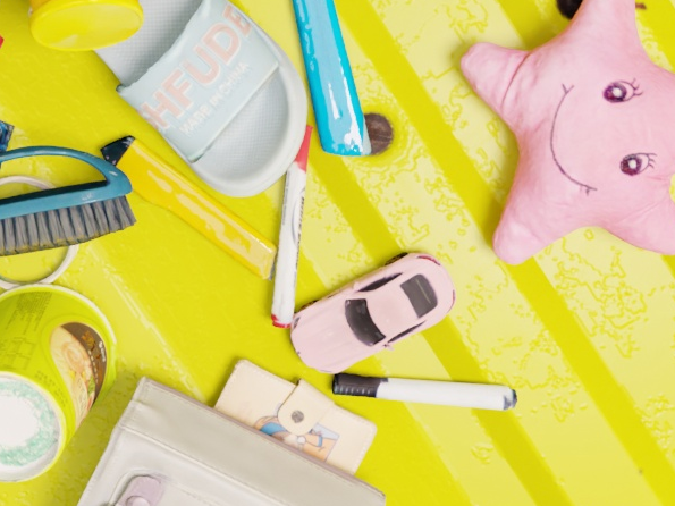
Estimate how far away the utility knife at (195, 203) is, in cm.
75.2
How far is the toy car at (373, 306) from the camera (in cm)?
73.9
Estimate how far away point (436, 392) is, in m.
0.741
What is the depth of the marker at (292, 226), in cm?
74.0
